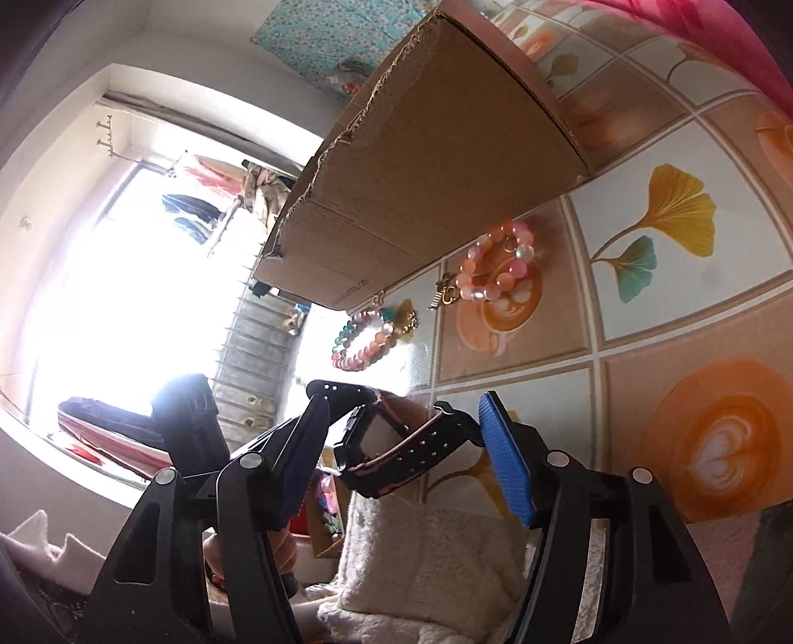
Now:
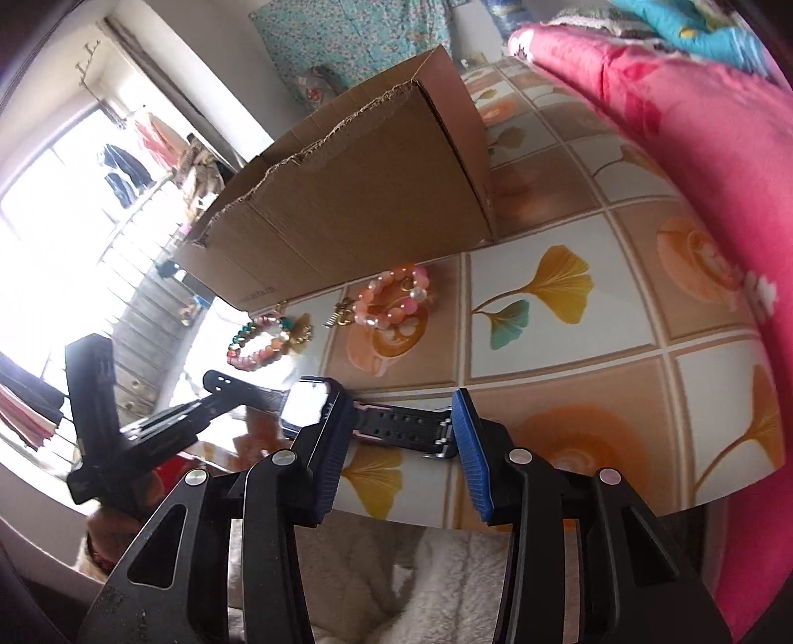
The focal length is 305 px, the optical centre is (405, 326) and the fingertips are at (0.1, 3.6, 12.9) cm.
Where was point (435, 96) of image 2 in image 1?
[469, 26]
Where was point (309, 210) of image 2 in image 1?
[376, 191]
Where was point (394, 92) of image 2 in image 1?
[422, 33]
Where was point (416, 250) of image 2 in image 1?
[509, 204]
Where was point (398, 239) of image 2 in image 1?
[486, 196]
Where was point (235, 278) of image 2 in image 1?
[323, 279]
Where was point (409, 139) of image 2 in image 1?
[456, 84]
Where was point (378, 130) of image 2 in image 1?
[421, 79]
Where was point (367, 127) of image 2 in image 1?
[407, 80]
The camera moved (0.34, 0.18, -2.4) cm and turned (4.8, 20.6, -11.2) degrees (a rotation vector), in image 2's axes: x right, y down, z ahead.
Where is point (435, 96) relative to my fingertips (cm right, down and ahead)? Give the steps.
Same point in image 1: (469, 26)
Lens distortion: too large to triangulate
Depth by eye: about 12.0 cm
Right of the camera: about 1.5 cm
Down from the camera: about -11.4 cm
Offset = (right, down, depth) - fingertips = (1.5, -11.4, 12.0) - (0.1, 3.6, 12.9) = (1.4, -15.0, -0.9) cm
Between the fingers? no
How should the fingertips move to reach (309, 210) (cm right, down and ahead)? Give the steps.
Same point in image 1: (376, 191)
Lens distortion: too large to triangulate
Depth by eye: about 18.0 cm
Right of the camera: about -6.2 cm
Down from the camera: about -7.5 cm
Offset = (right, down, depth) - fingertips = (-6.2, -7.5, 18.0) - (0.1, 3.6, 12.9) = (-6.3, -11.1, 5.1) cm
Between the fingers? no
